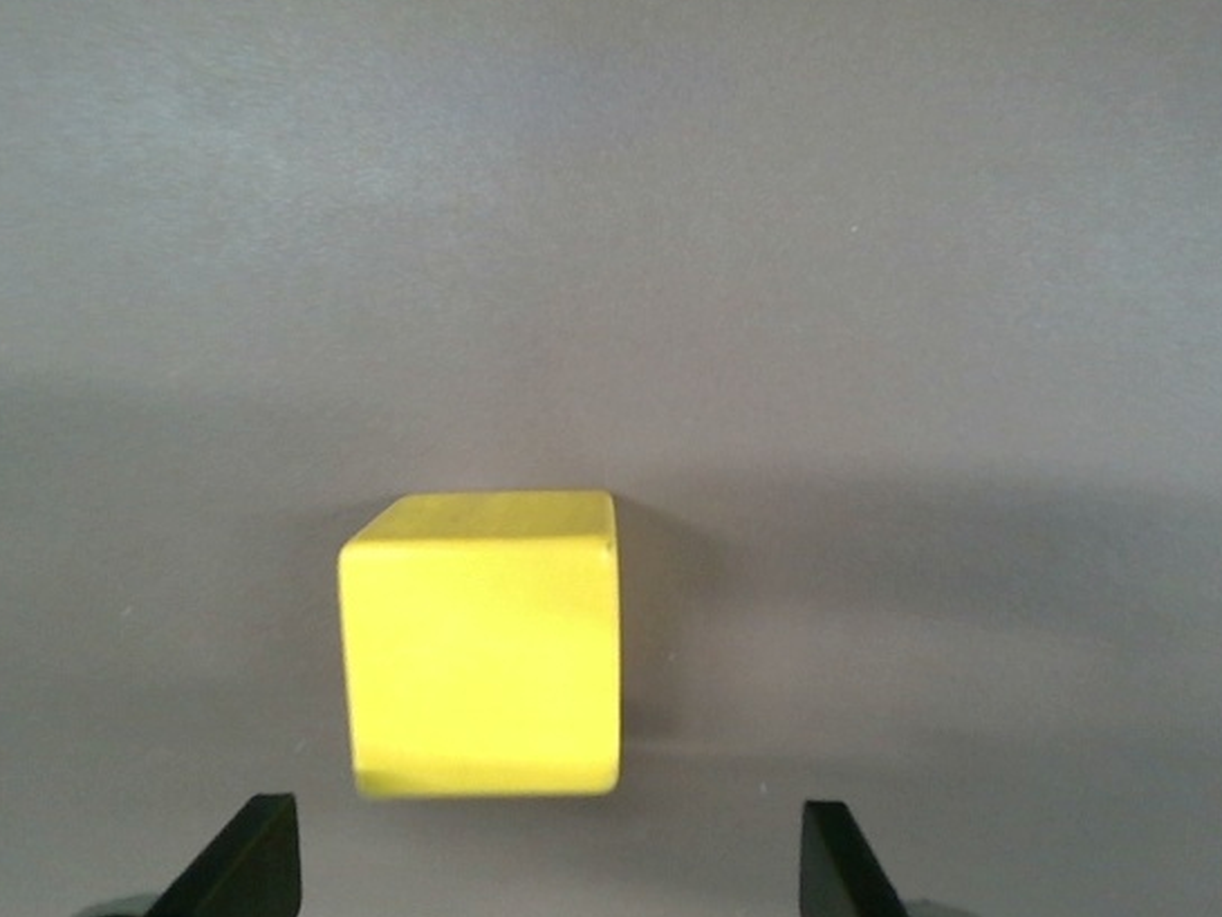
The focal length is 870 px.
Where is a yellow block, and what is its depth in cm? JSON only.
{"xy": [478, 595], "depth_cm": 15.6}
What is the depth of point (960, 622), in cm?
20.4
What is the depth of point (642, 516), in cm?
20.1
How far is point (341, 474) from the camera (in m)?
0.200
